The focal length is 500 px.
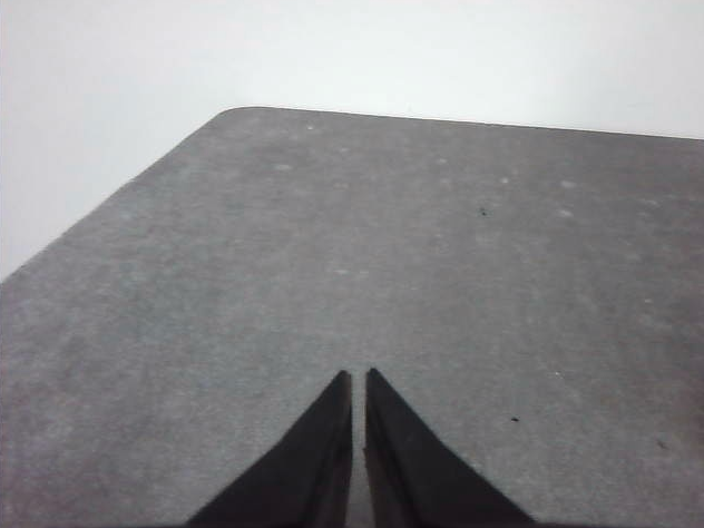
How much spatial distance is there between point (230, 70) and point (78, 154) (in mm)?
280

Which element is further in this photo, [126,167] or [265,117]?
[126,167]

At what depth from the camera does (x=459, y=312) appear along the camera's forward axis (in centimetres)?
34.3

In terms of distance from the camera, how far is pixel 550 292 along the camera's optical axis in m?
0.366

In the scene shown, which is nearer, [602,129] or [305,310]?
[305,310]

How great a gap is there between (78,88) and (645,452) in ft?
2.610

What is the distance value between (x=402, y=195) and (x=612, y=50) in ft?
1.225

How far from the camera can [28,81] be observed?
0.724m

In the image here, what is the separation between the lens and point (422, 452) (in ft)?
0.274

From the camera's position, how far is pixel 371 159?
577mm

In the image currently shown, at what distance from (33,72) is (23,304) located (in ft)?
1.763

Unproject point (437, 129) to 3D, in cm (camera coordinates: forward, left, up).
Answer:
(67.5, -11.4, 18.0)

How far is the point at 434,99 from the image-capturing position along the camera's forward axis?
695 millimetres

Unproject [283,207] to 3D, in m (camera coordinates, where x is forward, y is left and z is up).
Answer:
(0.466, 0.063, 0.052)

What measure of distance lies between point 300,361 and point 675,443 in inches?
7.96

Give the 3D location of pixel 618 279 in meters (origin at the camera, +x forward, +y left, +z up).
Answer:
(0.384, -0.203, -0.011)

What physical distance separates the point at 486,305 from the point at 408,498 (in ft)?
0.953

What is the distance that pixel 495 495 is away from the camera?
0.240ft

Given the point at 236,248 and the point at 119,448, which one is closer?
the point at 119,448

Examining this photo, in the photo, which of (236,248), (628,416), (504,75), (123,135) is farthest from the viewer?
(123,135)

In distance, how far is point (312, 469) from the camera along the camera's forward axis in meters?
0.080

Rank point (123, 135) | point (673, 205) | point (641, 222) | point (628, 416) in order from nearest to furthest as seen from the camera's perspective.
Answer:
point (628, 416) → point (641, 222) → point (673, 205) → point (123, 135)

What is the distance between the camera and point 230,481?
23.1 centimetres
